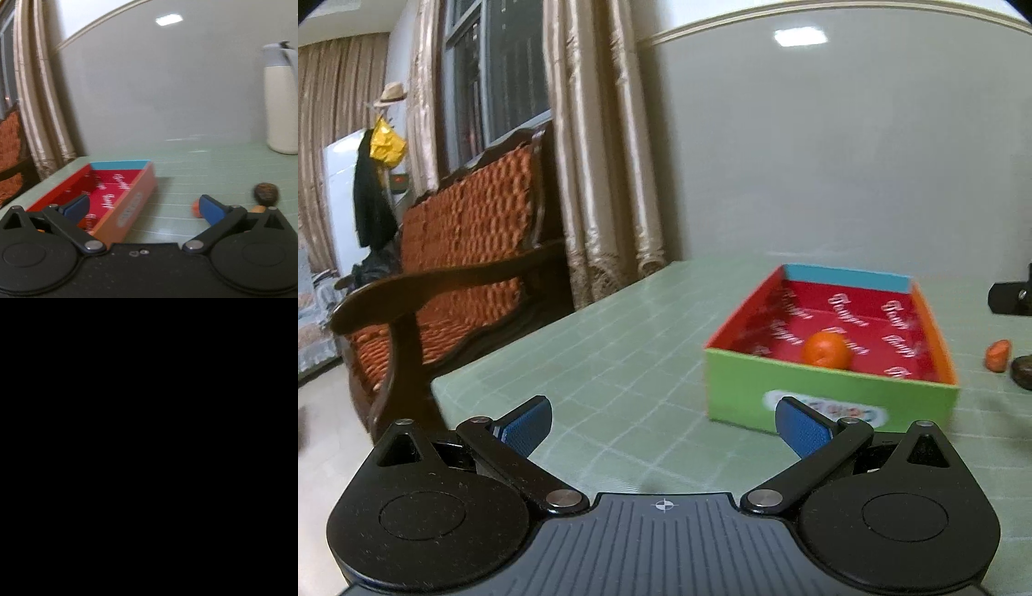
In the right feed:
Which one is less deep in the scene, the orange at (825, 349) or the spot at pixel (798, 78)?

orange at (825, 349)

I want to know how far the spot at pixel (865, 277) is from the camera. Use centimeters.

35.6

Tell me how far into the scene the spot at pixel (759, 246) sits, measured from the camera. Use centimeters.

68.2

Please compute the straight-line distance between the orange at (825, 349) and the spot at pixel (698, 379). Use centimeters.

11.5

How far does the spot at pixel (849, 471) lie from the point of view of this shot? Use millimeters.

74

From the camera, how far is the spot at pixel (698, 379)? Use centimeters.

29.5

